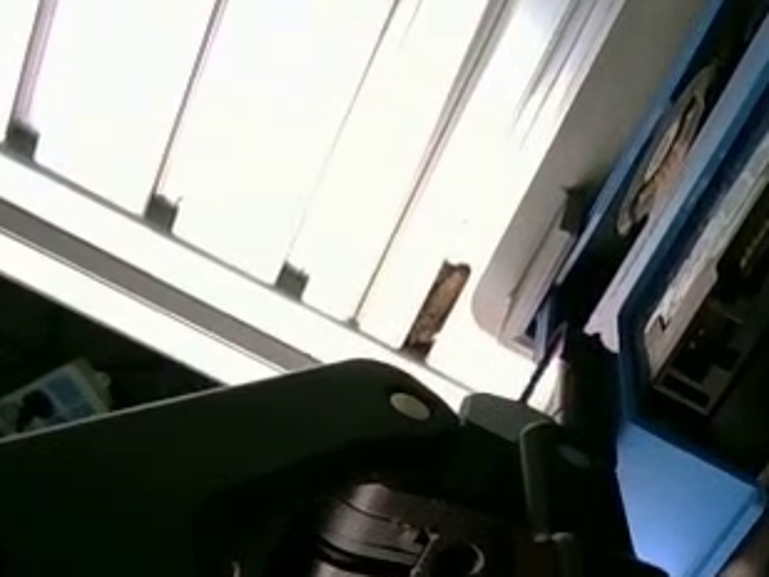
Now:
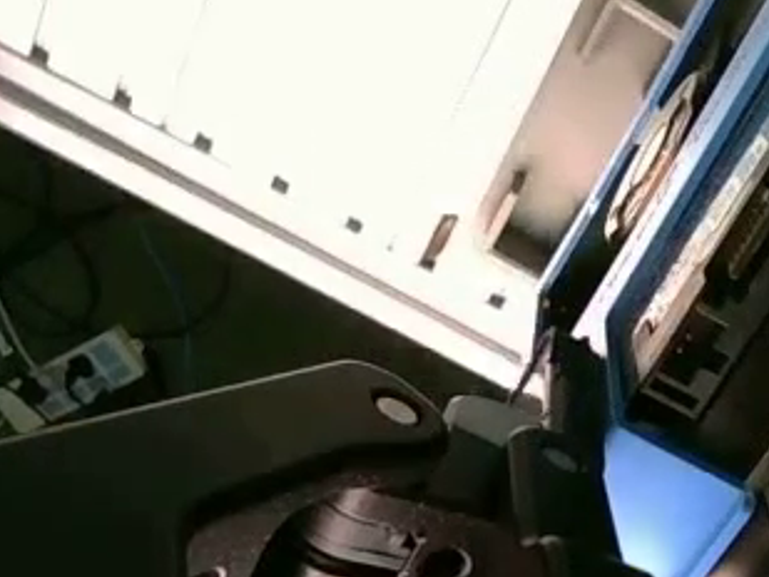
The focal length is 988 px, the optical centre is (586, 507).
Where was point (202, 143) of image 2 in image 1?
[27, 143]
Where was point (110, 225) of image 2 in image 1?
hidden
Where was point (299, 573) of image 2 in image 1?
on the gripper
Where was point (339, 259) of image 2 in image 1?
[271, 341]
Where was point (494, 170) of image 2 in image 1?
[534, 192]
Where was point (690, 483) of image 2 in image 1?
moved
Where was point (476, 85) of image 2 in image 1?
[505, 40]
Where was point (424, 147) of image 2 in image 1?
[412, 152]
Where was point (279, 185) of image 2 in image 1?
[164, 217]
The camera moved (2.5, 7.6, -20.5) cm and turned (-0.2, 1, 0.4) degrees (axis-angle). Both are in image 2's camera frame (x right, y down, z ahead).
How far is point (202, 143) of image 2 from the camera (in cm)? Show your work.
In image 1: (27, 143)
Lens distortion: small
Without the rotation = (27, 143) rotated by (0.2, -1, -0.4) degrees = (1, 139)
Disparity in x = 1 - 202 = -201 px
Pixels from centre = 1 - 586 = -585 px
Depth = (focal length · move right - pixels from centre · move ahead) / disparity = (988 · 2.5 - (-585) · (-20.5)) / (-201) = (2470 - 11992.5) / (-201) = -9522.5 / (-201) = 47.4 cm
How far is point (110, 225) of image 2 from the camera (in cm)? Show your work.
In image 1: hidden, so can't triangulate
Estimated depth ≈ 130.0 cm
